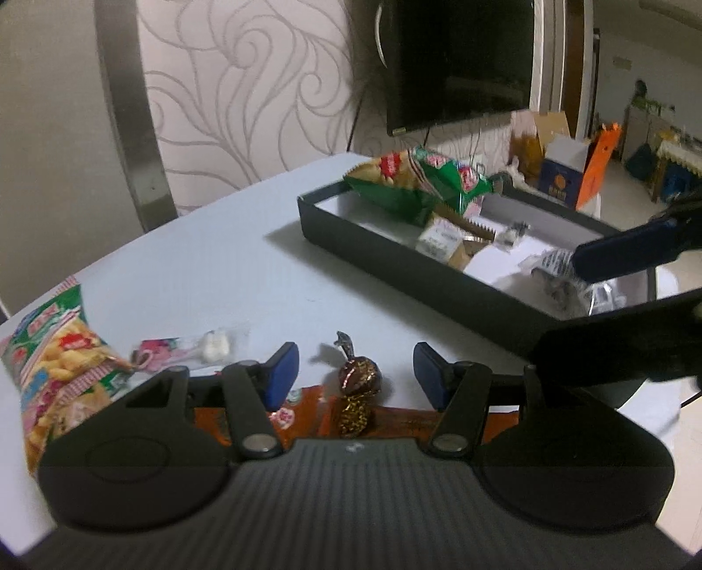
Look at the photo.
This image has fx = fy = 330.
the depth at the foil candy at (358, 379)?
15.9cm
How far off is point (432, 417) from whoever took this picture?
14.4cm
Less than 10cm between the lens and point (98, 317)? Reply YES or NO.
NO
